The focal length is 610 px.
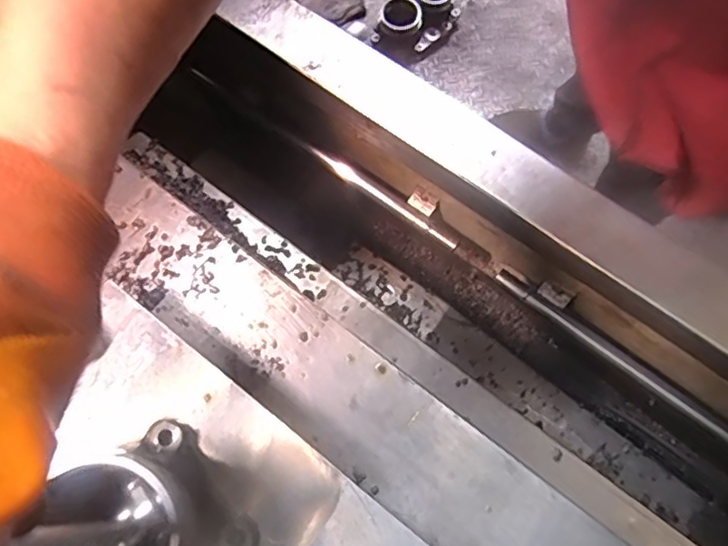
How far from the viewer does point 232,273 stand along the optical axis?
46.6 cm

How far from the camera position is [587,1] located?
1.654 feet

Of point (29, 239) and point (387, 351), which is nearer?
point (29, 239)

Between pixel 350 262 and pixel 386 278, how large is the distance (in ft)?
0.180

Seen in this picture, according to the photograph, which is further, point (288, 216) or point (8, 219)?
point (288, 216)

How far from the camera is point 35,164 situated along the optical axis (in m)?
0.173

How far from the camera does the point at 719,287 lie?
1.679 feet

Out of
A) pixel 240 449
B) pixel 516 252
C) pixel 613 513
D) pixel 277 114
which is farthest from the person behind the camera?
pixel 277 114

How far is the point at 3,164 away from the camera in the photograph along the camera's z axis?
0.169 metres

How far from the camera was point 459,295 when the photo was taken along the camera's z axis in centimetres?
79.6

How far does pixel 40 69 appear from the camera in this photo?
185 mm

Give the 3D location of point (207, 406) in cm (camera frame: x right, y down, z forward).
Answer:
(-10.0, 8.5, 39.2)

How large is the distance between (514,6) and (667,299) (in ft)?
3.679

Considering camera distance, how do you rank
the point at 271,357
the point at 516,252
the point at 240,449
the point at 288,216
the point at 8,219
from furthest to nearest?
the point at 288,216 → the point at 516,252 → the point at 271,357 → the point at 240,449 → the point at 8,219

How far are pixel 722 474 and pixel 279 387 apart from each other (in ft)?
2.089

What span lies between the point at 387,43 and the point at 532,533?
3.896ft

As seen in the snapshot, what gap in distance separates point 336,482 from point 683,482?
58.6cm

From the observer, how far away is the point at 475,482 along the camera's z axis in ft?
1.353

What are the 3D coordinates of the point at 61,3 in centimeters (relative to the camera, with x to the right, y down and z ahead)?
(-9.7, -8.6, 18.9)

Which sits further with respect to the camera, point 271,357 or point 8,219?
point 271,357

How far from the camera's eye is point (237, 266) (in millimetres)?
467

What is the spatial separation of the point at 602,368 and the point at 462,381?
338 mm

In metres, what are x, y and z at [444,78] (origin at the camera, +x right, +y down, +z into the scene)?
(0.184, -0.444, 1.360)
